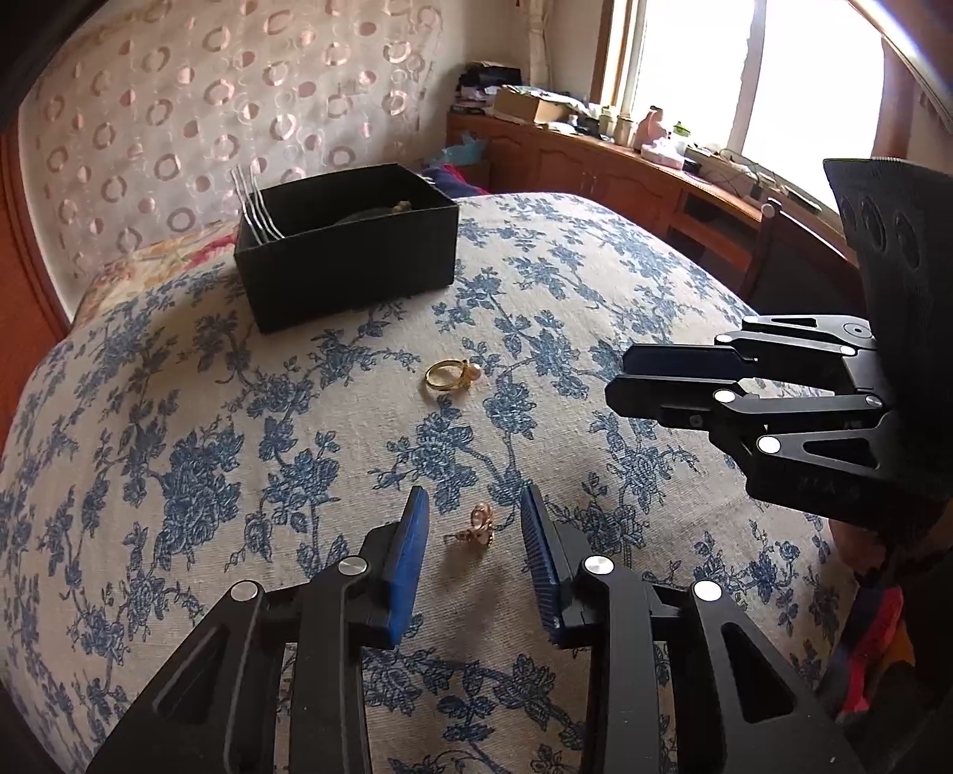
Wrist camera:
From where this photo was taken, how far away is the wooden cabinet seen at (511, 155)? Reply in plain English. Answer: The depth is 1490 mm.
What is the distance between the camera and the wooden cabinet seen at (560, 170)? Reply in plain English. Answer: Roughly 1326 mm.
